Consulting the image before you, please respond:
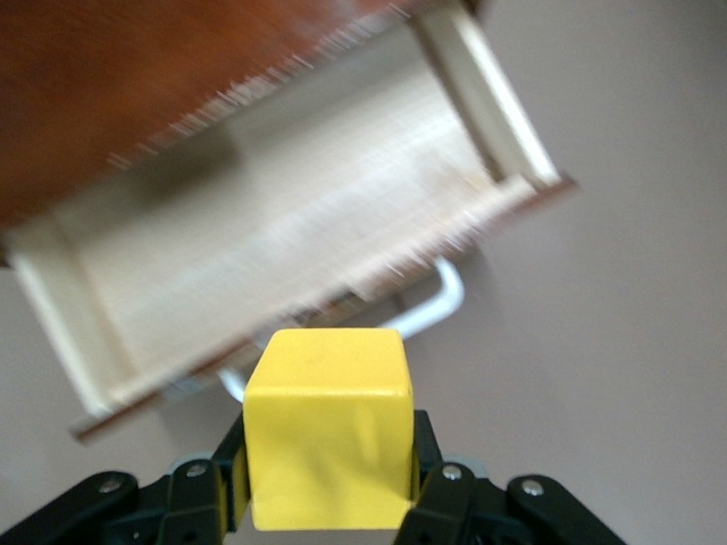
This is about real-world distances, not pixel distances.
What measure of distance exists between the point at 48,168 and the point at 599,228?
0.45m

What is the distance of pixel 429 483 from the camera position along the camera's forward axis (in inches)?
4.35

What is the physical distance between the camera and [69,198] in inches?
9.34

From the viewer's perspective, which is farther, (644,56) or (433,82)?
(644,56)

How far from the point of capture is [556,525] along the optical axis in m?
0.09

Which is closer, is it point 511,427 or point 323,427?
point 323,427

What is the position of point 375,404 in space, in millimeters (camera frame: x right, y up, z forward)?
(3, -38, 128)

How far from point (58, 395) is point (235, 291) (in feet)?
0.90

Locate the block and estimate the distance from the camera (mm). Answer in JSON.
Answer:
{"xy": [328, 427], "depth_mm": 129}

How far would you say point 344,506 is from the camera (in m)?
0.14

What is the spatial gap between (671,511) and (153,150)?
0.54 meters

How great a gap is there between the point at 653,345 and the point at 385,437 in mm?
409

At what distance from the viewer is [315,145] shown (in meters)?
0.32

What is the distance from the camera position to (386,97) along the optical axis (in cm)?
31.5

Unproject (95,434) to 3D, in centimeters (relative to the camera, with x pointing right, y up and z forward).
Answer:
(-15.8, -9.4, 25.5)

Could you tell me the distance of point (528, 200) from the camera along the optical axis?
0.825 ft

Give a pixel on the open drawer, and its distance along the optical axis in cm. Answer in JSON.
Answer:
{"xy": [284, 262], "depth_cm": 31.7}

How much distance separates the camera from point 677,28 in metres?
0.44

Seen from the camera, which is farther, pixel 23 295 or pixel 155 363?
pixel 23 295
